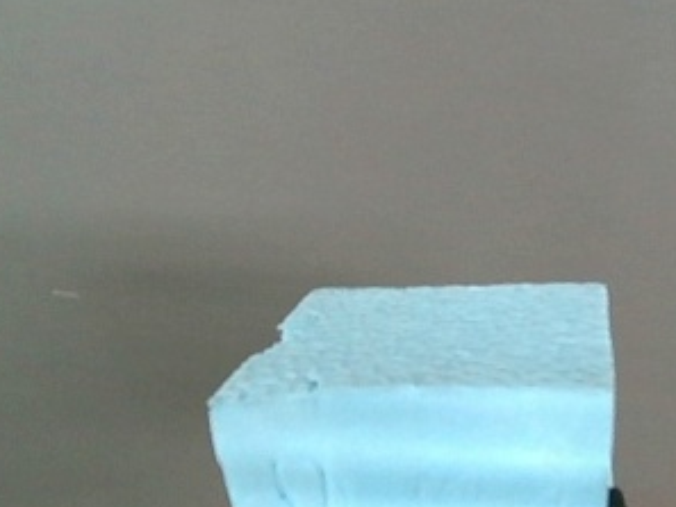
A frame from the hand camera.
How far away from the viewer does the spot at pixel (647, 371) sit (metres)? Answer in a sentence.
Measured from the camera, the spot at pixel (647, 371) is 0.438 m away.
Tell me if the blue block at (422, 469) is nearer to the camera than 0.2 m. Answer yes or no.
Yes
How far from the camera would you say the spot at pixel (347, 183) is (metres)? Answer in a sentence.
From the look of it, the spot at pixel (347, 183) is 0.440 m from the camera.
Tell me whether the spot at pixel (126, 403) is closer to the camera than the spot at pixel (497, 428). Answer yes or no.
No
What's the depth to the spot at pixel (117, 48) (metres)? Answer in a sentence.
From the look of it, the spot at pixel (117, 48) is 0.443 m from the camera.
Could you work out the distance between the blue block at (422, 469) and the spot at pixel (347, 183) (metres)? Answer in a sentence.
Going straight from the blue block at (422, 469) to the spot at pixel (347, 183) covers 0.323 m.
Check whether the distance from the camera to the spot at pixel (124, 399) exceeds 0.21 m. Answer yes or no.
Yes
